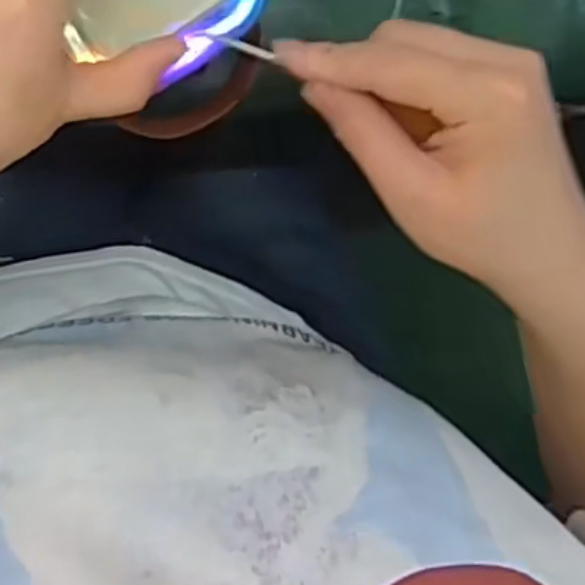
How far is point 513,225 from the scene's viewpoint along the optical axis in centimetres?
32.4

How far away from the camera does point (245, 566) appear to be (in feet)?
0.926

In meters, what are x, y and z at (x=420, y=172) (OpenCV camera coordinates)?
(0.047, -0.046, 0.317)

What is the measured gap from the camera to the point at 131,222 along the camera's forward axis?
54.0cm

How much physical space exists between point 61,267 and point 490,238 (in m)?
0.235

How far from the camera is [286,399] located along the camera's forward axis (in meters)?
0.323

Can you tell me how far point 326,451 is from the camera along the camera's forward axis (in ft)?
1.020

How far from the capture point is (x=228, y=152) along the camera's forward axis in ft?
1.760

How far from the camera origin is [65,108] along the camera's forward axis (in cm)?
28.6

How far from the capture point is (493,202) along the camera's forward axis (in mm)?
316

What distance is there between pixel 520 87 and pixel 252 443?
0.514 feet

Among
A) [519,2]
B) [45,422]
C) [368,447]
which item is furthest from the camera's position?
[519,2]

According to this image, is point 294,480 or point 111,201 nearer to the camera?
point 294,480

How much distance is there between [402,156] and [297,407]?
0.330 ft

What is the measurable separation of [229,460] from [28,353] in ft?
0.283

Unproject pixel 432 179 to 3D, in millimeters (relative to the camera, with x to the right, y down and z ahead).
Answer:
(51, -43, 317)

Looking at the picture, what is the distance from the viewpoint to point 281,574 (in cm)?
28.3

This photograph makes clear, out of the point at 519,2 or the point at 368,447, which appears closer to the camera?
the point at 368,447

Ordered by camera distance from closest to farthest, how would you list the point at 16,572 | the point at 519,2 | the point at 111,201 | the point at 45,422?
the point at 16,572
the point at 45,422
the point at 519,2
the point at 111,201

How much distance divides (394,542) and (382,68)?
0.161 m

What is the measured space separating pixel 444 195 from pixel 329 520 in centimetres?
12.1

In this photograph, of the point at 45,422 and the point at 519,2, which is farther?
the point at 519,2

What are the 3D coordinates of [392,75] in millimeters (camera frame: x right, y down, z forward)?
(37, -80, 305)
